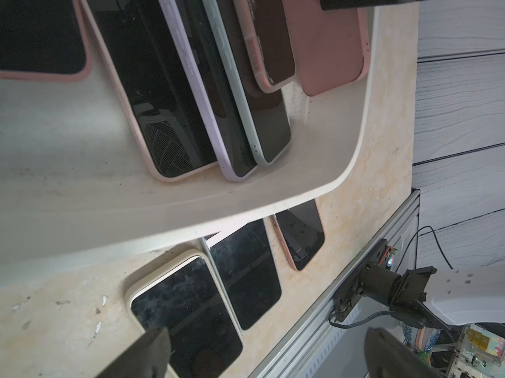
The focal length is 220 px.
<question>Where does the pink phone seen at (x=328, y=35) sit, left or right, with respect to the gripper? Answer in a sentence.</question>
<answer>Relative to the gripper, the pink phone seen at (x=328, y=35) is on the right.</answer>
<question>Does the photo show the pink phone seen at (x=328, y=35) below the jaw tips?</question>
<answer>No.</answer>
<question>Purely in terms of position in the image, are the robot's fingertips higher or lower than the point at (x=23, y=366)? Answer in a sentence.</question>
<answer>The robot's fingertips are higher in the image.</answer>
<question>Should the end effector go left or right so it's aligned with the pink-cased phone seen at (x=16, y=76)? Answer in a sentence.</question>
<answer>From the hand's current position, the pink-cased phone seen at (x=16, y=76) is to the left.</answer>
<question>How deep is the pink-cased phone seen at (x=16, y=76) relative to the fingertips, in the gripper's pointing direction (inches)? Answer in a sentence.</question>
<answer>Along where the gripper points, the separation between its tips and the pink-cased phone seen at (x=16, y=76) is 2.8 in.</answer>
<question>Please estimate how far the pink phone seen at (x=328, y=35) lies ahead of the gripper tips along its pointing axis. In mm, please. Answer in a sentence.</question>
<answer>The gripper's remaining advance to be level with the pink phone seen at (x=328, y=35) is 173 mm.</answer>
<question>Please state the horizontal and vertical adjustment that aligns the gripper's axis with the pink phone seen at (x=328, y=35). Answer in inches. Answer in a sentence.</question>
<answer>The sideways and vertical offset from the gripper's axis to the pink phone seen at (x=328, y=35) is 2.4 in to the right and 5.0 in up.</answer>
